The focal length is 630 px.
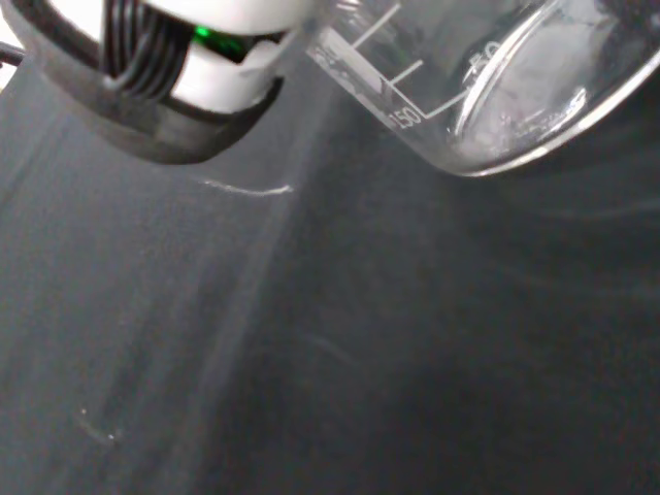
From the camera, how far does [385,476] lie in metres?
0.111

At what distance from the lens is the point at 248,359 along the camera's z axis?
15.2 centimetres

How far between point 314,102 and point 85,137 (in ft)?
0.589

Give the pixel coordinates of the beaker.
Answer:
(485, 83)

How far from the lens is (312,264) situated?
15.6 centimetres

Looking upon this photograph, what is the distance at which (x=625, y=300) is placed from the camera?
3.98 inches

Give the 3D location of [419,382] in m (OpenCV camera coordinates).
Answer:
(0.016, 0.025, 0.117)

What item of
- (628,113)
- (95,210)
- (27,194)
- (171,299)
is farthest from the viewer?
(27,194)

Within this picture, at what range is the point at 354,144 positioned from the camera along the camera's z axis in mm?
172

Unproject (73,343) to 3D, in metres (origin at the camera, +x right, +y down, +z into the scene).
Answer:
(-0.087, 0.032, 0.214)

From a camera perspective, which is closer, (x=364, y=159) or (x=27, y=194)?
(x=364, y=159)

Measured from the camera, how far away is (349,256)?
14.9 cm

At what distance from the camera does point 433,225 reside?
13.7 cm

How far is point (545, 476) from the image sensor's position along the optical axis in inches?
3.72

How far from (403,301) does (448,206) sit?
2.4cm

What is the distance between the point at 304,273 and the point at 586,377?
75mm

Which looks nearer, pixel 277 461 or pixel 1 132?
pixel 277 461

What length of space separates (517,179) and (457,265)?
2.1 centimetres
